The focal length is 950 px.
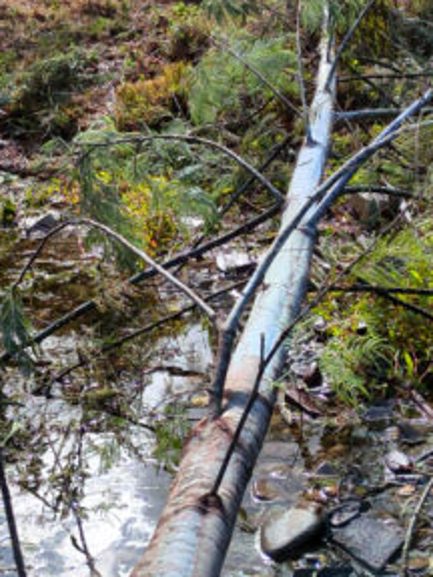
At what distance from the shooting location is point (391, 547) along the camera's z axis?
2.74 metres

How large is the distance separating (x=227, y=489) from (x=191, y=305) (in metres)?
2.21

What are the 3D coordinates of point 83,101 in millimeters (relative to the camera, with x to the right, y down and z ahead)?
(-1050, -1483, 7499)

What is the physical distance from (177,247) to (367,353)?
6.24ft

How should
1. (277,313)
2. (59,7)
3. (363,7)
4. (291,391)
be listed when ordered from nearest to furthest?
(277,313) → (291,391) → (363,7) → (59,7)

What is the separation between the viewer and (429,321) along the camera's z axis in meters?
3.64

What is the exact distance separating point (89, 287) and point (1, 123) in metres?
3.12

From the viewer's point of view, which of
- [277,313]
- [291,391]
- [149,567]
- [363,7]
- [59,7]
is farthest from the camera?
[59,7]

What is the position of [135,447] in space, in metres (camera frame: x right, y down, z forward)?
(-0.28, 0.56, 3.41)

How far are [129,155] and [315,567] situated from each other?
1.82m

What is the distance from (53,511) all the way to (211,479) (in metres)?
0.96

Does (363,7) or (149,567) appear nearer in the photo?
(149,567)

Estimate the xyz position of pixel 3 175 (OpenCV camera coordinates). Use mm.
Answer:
(-1531, -818, 6872)

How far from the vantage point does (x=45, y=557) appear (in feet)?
9.10

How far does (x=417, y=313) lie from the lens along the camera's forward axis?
336 centimetres

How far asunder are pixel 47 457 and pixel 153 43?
5.59m

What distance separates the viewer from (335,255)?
12.1 ft

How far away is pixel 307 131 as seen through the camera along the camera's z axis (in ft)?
13.3

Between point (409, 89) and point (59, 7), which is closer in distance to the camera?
point (409, 89)

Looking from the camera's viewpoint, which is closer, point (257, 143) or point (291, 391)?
point (291, 391)

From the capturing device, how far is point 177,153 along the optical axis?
4.06 m

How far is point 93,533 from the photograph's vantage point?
289cm

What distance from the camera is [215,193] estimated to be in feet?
14.4
